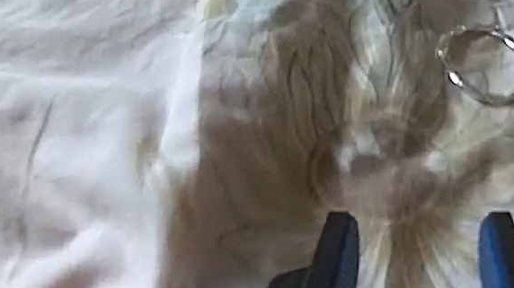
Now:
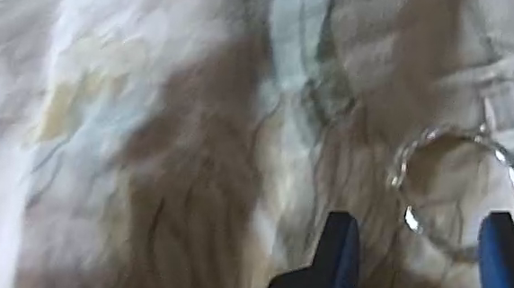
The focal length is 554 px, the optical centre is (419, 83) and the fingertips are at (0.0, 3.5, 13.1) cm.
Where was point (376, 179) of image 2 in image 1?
[428, 50]
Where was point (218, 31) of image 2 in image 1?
out of view
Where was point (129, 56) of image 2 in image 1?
out of view
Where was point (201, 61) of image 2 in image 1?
out of view
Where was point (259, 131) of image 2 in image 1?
[352, 17]
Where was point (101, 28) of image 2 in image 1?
out of view
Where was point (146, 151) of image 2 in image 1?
[285, 20]
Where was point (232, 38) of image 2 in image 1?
out of view
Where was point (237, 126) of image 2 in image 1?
[338, 13]
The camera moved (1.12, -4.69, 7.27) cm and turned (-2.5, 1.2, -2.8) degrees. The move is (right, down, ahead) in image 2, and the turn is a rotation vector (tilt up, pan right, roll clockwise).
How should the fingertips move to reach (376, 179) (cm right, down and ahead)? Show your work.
Same point in image 1: (428, 50)
Lens distortion: small
With the camera's turn undone = (428, 50) rotated by (2.5, -1.2, 2.8) degrees = (419, 26)
Disparity in y = 26 - 179 = -153 px
Pixels from centre = 26 - 83 = -57 px
Depth = (focal length * move down - pixels from centre * move ahead) / disparity = (554 * (-4.69) - (-57) * 7.27) / (-153) = (-2598.26 - (-414.39)) / (-153) = -2183.87 / (-153) = 14.3 cm
Right of the camera = (x - centre x) * depth / focal length = (376 - 419) * 14.3 / 554 = -1.1 cm
Down from the camera = (y - centre y) * depth / focal length = (179 - 83) * 14.3 / 554 = 2.5 cm
Offset = (right, down, depth) - fingertips = (-1.1, 2.5, 14.3) - (0.0, 3.5, 13.1) = (-1.1, -1.0, 1.2) cm
Would the fingertips close on that exact spot? maybe
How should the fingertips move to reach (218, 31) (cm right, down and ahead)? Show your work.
Same point in image 1: out of view, so can't triangulate
Depth ≈ 13.2 cm
Right of the camera ≈ -5.0 cm
Down from the camera ≈ -1.3 cm
Offset = (right, down, depth) - fingertips = (-5.0, -1.3, 13.2) - (0.0, 3.5, 13.1) = (-5.0, -4.8, 0.1) cm
Would the fingertips close on that exact spot? no
